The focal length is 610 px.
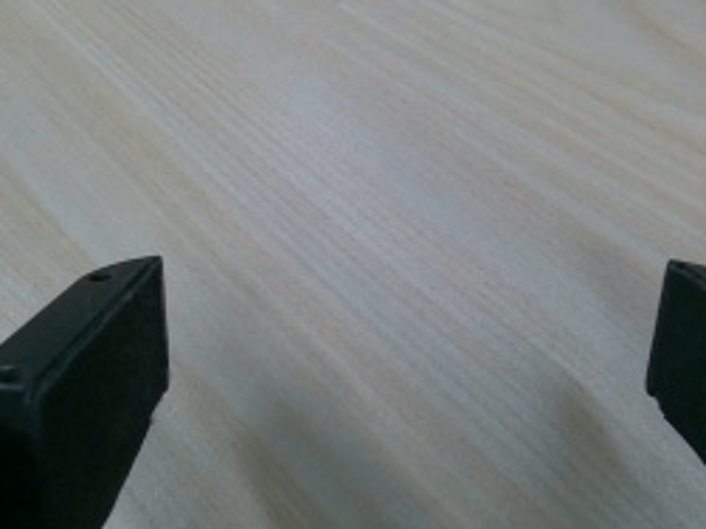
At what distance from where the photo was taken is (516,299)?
0.418ft

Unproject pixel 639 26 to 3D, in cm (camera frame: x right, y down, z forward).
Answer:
(7.5, -6.3, 15.8)

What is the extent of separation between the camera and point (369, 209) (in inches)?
5.43

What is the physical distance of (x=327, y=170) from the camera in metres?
0.143

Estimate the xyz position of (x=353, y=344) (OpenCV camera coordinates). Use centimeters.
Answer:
(0.0, 1.6, 12.5)

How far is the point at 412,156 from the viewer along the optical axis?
14.4cm

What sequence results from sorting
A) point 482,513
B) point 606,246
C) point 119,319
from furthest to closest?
point 606,246 > point 482,513 > point 119,319

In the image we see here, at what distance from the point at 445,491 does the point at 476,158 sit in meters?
0.073

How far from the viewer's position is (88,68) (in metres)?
0.159

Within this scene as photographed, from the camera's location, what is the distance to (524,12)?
16.2cm

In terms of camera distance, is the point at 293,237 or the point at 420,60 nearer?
the point at 293,237

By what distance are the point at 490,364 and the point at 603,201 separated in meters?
0.047

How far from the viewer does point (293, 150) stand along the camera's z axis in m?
0.146

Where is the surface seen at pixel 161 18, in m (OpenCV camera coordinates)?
(-0.053, -0.068, 0.166)

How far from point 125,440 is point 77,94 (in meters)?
0.110

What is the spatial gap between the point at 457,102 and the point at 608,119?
0.036 m

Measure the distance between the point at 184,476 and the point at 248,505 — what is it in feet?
0.044

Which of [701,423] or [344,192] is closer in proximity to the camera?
[701,423]

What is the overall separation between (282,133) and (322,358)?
0.057m

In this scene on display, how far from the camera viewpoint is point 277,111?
151 millimetres

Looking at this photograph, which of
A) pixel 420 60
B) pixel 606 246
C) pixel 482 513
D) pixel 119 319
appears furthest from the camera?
pixel 420 60

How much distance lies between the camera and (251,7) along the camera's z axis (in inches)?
6.56

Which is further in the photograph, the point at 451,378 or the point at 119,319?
the point at 451,378
